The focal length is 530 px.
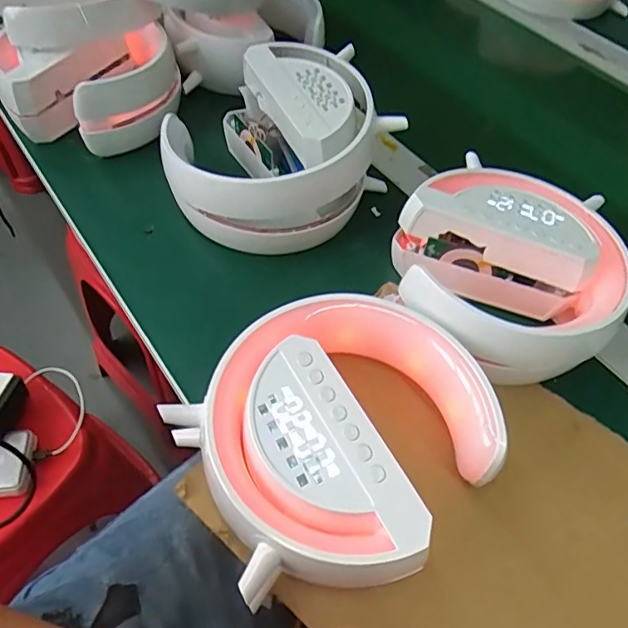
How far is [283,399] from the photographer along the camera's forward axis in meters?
0.272

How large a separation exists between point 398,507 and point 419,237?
195 mm

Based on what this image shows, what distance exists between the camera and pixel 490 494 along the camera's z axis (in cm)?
30.3

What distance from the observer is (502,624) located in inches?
10.34

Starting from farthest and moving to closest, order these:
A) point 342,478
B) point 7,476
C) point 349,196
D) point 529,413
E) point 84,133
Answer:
1. point 7,476
2. point 84,133
3. point 349,196
4. point 529,413
5. point 342,478

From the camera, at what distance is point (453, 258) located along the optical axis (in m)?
0.370

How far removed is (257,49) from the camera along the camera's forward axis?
16.33 inches

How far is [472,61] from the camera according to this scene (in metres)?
1.008

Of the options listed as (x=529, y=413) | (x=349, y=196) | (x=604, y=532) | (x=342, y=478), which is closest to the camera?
(x=342, y=478)

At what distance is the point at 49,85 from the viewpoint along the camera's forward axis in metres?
0.448

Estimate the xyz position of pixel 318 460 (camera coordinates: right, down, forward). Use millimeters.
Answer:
(2, 70, 255)

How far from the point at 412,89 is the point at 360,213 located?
0.820 meters

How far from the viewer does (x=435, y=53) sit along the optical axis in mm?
1029

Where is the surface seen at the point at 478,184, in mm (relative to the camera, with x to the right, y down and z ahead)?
(115, -91, 373)

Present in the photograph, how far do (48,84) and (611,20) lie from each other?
676 mm

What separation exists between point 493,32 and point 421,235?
52.9cm

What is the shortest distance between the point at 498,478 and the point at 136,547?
276 millimetres

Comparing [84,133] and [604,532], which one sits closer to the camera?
[604,532]

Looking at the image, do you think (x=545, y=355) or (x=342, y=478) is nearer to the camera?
(x=342, y=478)

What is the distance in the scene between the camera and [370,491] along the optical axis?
9.70 inches

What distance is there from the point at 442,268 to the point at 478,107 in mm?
863

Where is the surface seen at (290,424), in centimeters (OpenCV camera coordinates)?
(-1.2, 5.5, 26.3)
